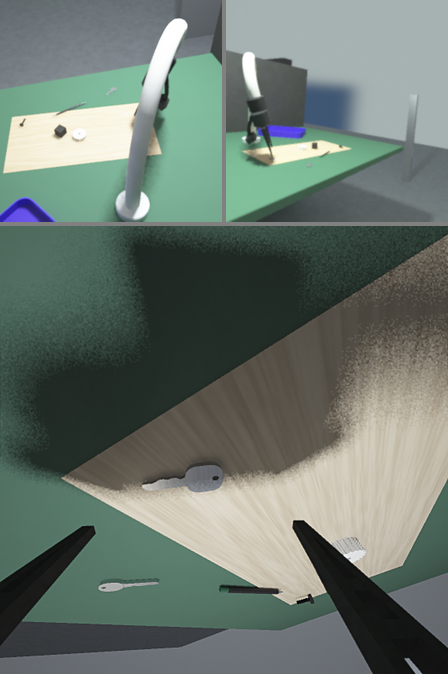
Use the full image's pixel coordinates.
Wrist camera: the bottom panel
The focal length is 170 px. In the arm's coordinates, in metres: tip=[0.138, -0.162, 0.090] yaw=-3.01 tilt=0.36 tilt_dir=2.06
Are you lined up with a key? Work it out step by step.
Key: at (192, 479)
Where the gripper would land: (194, 479)
Error right in the image ≈ -0.001 m
Error up in the image ≈ 0.001 m
Image right, in the arm's axes = (cos(yaw), sin(yaw)) = (cos(-3.01), sin(-3.01)) = (-0.991, -0.131)
Image up, in the arm's axes = (-sin(yaw), cos(yaw)) = (0.131, -0.991)
Move = error right × image right + error up × image up = -0.001 × (-0.991, -0.131) + 0.001 × (0.131, -0.991) = (0.001, -0.001) m
New position = tip + move = (0.138, -0.162) + (0.001, -0.001) = (0.139, -0.163) m
Distance to move = √(0.001² + (-0.001)²) = 0.001 m
Lined up (within 0.02 m)? 0.001 < 0.02, so yes
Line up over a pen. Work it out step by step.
Pen: at (248, 590)
Where the gripper would land: (194, 479)
Error right in the image ≈ 0.056 m
Error up in the image ≈ -0.228 m
Image right, in the arm's axes = (cos(yaw), sin(yaw)) = (cos(-3.01), sin(-3.01)) = (-0.991, -0.131)
Image up, in the arm's axes = (-sin(yaw), cos(yaw)) = (0.131, -0.991)
Move = error right × image right + error up × image up = 0.056 × (-0.991, -0.131) + (-0.228) × (0.131, -0.991) = (-0.085, 0.219) m
New position = tip + move = (0.138, -0.162) + (-0.085, 0.219) = (0.053, 0.057) m
Distance to move = √((-0.085)² + 0.219²) = 0.235 m
Lined up before the move (within 0.02 m)? 0.235 ≥ 0.02, so no
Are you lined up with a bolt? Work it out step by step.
Bolt: at (306, 599)
Where the gripper would land: (194, 479)
Error right in the image ≈ 0.188 m
Error up in the image ≈ -0.359 m
Image right, in the arm's axes = (cos(yaw), sin(yaw)) = (cos(-3.01), sin(-3.01)) = (-0.991, -0.131)
Image up, in the arm's axes = (-sin(yaw), cos(yaw)) = (0.131, -0.991)
Move = error right × image right + error up × image up = 0.188 × (-0.991, -0.131) + (-0.359) × (0.131, -0.991) = (-0.233, 0.331) m
New position = tip + move = (0.138, -0.162) + (-0.233, 0.331) = (-0.095, 0.169) m
Distance to move = √((-0.233)² + 0.331²) = 0.405 m
Lined up (within 0.02 m)? 0.405 ≥ 0.02, so no
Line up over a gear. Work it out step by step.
Gear: at (349, 548)
Where the gripper would land: (194, 479)
Error right in the image ≈ 0.164 m
Error up in the image ≈ -0.128 m
Image right, in the arm's axes = (cos(yaw), sin(yaw)) = (cos(-3.01), sin(-3.01)) = (-0.991, -0.131)
Image up, in the arm's axes = (-sin(yaw), cos(yaw)) = (0.131, -0.991)
Move = error right × image right + error up × image up = 0.164 × (-0.991, -0.131) + (-0.128) × (0.131, -0.991) = (-0.179, 0.105) m
New position = tip + move = (0.138, -0.162) + (-0.179, 0.105) = (-0.041, -0.057) m
Distance to move = √((-0.179)² + 0.105²) = 0.208 m
Lined up before the move (within 0.02 m)? 0.208 ≥ 0.02, so no
